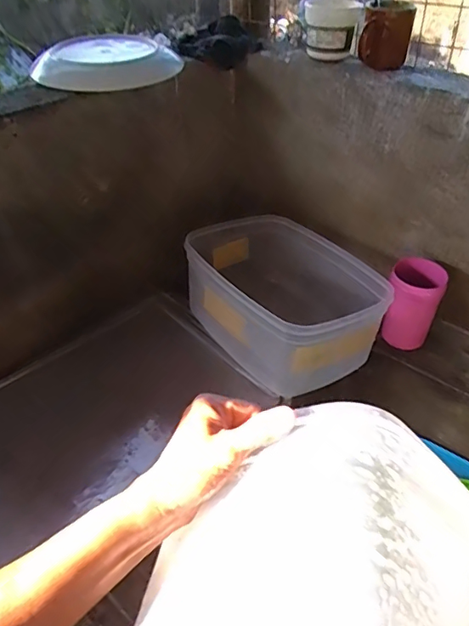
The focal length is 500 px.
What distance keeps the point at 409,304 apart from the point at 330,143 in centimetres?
31.5

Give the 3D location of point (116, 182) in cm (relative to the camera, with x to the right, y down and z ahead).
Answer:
(-19.5, -21.6, 83.3)

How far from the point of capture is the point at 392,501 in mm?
290

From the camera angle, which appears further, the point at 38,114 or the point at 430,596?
the point at 38,114

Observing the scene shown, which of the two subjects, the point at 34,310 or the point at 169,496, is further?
the point at 34,310

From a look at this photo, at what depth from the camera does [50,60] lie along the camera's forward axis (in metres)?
0.779

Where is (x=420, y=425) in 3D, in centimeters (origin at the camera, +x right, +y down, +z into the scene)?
(33.1, 20.0, 88.1)

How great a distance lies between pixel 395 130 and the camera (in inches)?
30.74

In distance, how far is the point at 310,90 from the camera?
83.9cm

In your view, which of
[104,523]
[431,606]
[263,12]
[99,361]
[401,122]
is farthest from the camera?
[263,12]

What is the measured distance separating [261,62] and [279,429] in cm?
73.8

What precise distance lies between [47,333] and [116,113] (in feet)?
1.182

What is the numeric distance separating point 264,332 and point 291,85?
1.443 feet

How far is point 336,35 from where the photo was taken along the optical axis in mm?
801

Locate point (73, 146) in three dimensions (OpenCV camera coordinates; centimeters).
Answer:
(-23.6, -24.4, 73.8)

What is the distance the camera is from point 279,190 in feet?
3.122

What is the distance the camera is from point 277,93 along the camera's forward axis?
34.27 inches

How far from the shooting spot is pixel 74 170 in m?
0.761

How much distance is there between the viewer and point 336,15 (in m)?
0.786

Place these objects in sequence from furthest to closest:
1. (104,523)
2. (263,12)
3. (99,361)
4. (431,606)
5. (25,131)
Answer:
(263,12)
(99,361)
(25,131)
(104,523)
(431,606)

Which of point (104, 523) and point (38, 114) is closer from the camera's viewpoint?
point (104, 523)

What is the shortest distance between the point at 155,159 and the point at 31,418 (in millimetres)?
471

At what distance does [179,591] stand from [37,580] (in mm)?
89
